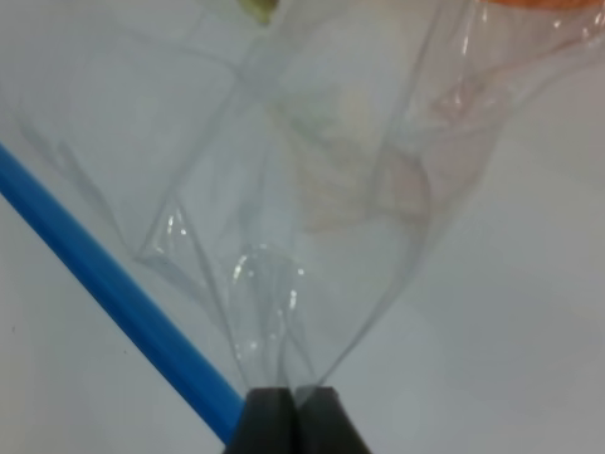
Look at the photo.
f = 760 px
### Depth-wise, the spot at (291, 191) or the spot at (281, 421): which comes first? Tell me briefly.
The spot at (281, 421) is nearer the lens.

### how far away is the spot at (505, 390) from the camera in this shot
(in mm) Roughly is fine. Tell me briefly.
That's 233 millimeters.

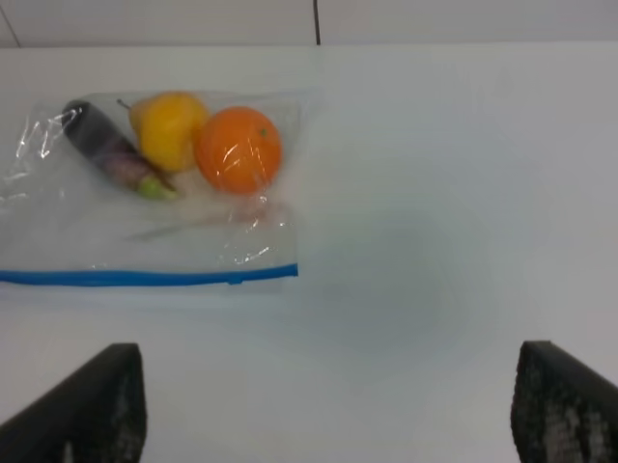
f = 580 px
### Depth-wise, the bag seen at (145, 221) or the spot at (123, 368): which comes first? Tell me briefly.
The spot at (123, 368) is nearer the lens.

### how far away is the spot at (157, 29) from the camera in this shot
(in mm) Roughly is fine. Tell me briefly.
That's 670 millimeters.

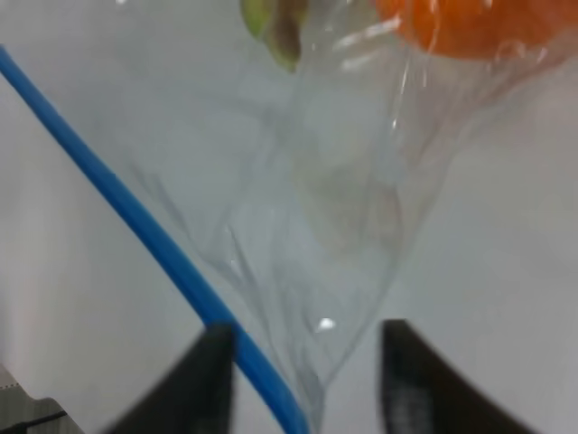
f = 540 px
### Depth-wise, the spot at (447, 106) or the spot at (81, 310): which comes first? Tell me briefly.
The spot at (447, 106) is nearer the lens.

### how far away is the spot at (551, 274) from the camera in this shot
(in mm) Roughly is fine. Tell me briefly.
That's 204 millimeters.

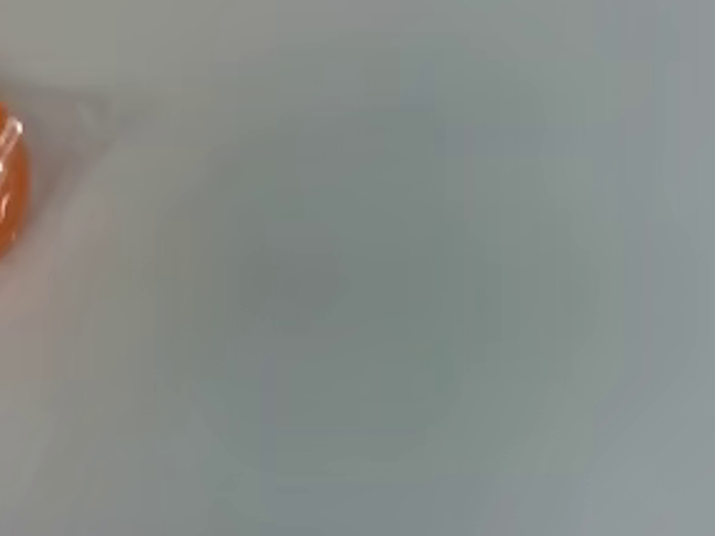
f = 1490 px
### how far away is the spot at (130, 428) from the camera in this shot
(in mm) Roughly is fine. Tell me briefly.
That's 511 millimeters.

